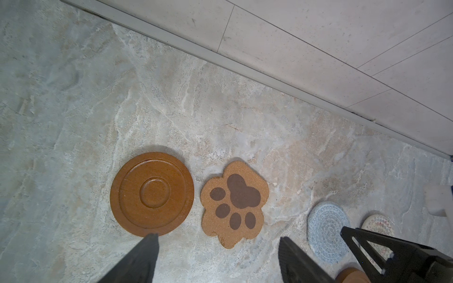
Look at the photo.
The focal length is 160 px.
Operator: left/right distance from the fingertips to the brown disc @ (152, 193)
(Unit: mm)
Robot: Something like 97mm left.
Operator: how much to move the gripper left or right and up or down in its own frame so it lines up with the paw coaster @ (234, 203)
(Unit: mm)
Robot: Shift 23mm right and 105mm down.
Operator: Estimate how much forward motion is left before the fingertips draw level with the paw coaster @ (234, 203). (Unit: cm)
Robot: The paw coaster @ (234, 203) is 12.9cm ahead.
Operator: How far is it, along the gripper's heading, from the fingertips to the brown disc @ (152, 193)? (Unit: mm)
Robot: 111mm in the pointing direction.
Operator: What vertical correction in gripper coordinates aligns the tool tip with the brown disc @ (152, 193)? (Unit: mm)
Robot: It's 68mm down.
